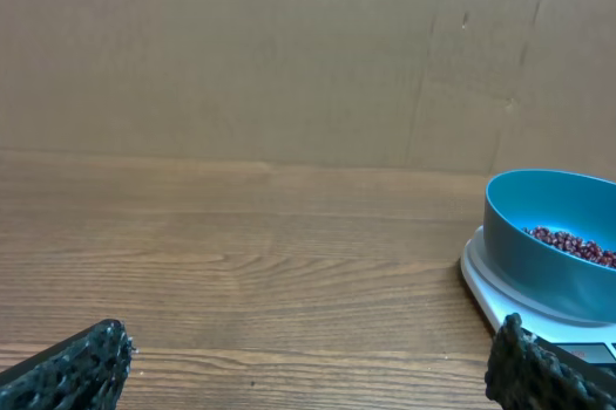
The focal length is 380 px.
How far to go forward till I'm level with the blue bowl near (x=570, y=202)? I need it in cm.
27.5 cm.
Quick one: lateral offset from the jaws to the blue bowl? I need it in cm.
25.8 cm to the right.
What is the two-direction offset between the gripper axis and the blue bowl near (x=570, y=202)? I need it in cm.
25.8 cm to the right, then 9.1 cm down.
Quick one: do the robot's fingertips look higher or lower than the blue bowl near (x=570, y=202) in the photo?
Lower.
